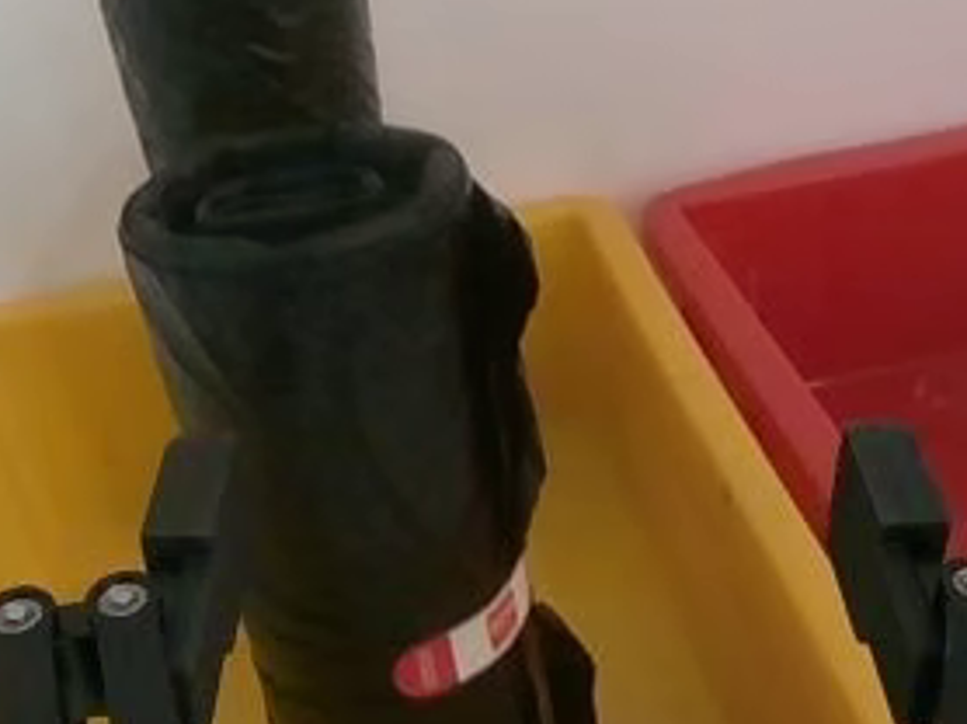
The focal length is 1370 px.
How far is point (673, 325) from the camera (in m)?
0.331
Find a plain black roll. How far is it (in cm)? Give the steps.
Location: (238, 22)
Edge pixels: (116, 61), (367, 2)
Size in the image = √((367 − 116)² + (61 − 2)²) = 258 px
Physical size ≈ 5.2 cm
Depth = focal length × physical size / size in the image = 1370 × 5.2 / 258 = 27.6 cm
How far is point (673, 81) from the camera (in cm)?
37.2
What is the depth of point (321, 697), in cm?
21.3
